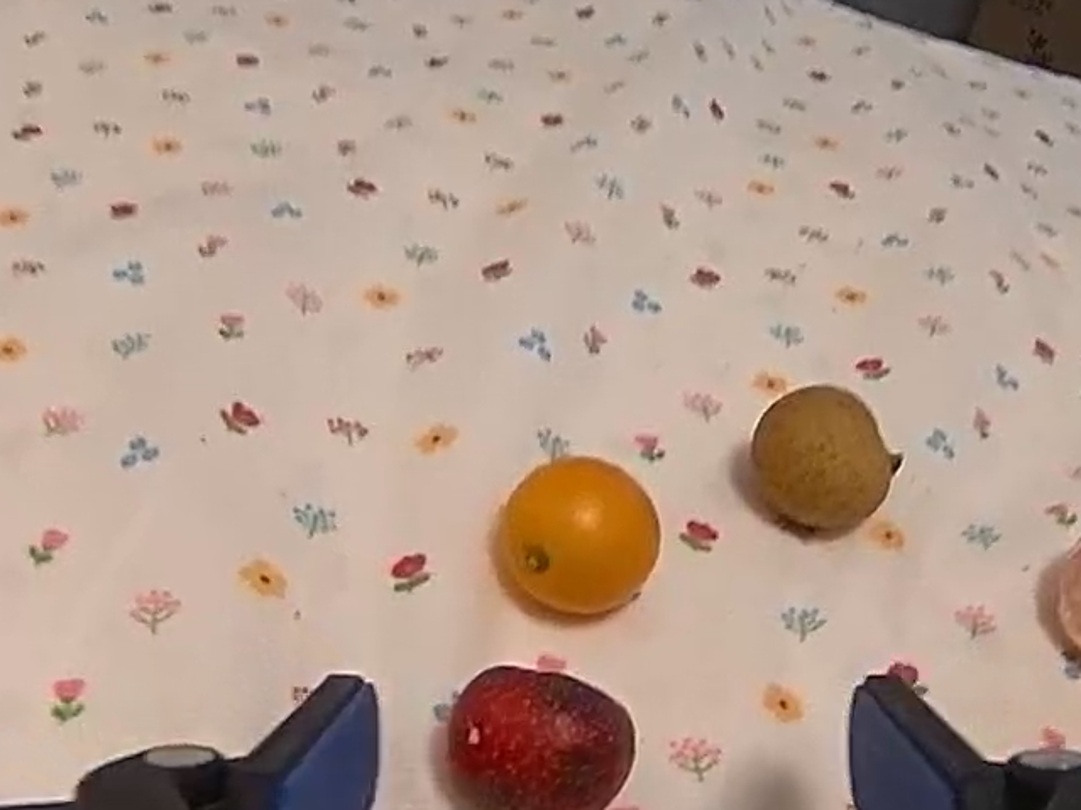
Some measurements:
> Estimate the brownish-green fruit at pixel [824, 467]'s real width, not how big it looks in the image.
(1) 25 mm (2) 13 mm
1
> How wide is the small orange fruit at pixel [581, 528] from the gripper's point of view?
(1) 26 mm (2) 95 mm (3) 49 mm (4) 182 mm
1
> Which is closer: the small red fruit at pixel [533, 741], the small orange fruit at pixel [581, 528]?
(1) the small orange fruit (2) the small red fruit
2
